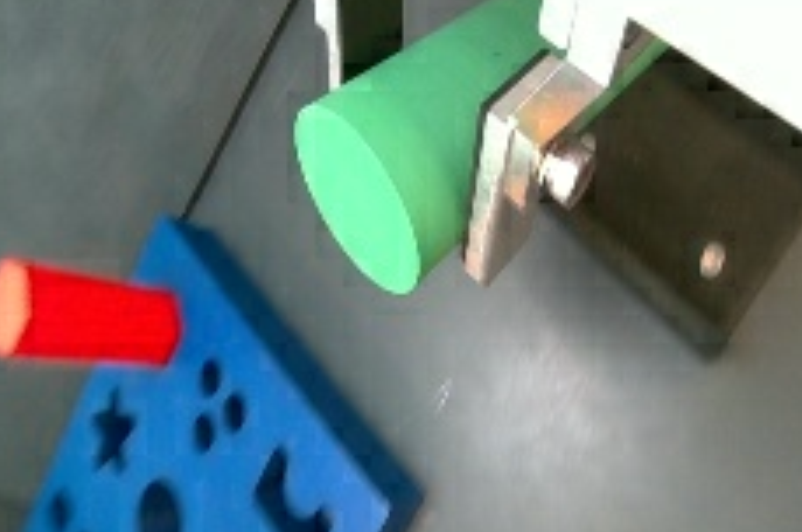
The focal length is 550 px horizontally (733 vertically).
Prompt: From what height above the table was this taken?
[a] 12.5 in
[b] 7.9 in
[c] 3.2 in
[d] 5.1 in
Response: [a]

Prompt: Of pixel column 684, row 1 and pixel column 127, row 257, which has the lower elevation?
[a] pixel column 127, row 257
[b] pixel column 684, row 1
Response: [a]

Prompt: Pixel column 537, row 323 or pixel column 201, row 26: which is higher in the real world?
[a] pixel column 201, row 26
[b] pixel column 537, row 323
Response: [a]

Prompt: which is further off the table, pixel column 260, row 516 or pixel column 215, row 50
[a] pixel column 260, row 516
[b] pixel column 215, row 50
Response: [a]

